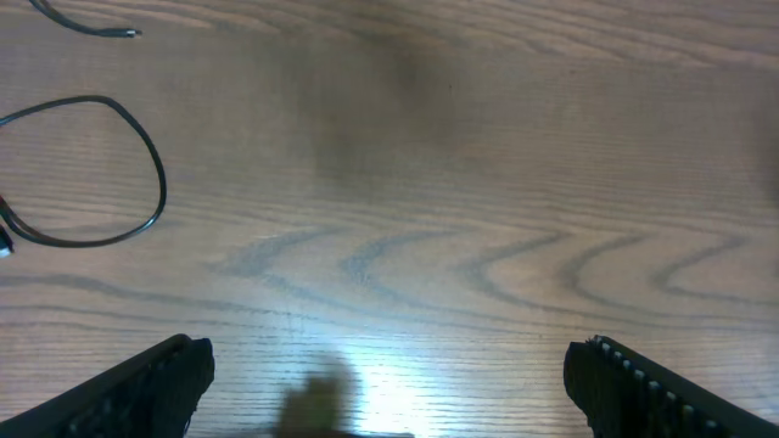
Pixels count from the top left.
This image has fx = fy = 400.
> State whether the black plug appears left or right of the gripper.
left
